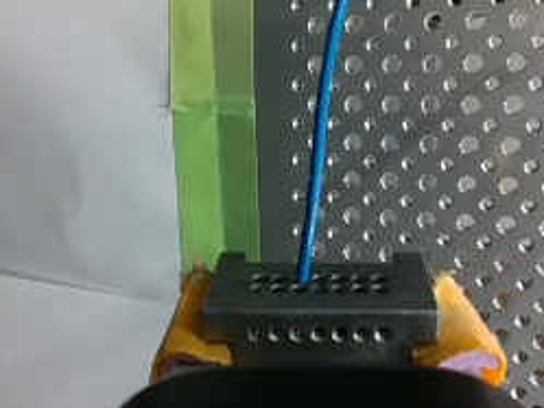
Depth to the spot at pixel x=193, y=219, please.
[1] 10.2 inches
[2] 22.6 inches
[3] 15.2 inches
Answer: 3
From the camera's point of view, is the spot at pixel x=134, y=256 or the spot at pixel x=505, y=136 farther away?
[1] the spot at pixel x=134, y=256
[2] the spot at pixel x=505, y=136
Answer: 1
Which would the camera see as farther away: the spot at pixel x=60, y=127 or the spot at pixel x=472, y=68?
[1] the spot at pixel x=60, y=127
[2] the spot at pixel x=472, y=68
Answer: 1
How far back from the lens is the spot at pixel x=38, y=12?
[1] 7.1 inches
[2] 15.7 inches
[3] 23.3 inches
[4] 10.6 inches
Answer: 2
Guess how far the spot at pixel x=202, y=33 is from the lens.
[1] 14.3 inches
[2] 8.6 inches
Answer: 1
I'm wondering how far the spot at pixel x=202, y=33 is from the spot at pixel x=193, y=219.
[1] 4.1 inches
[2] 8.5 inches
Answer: 1
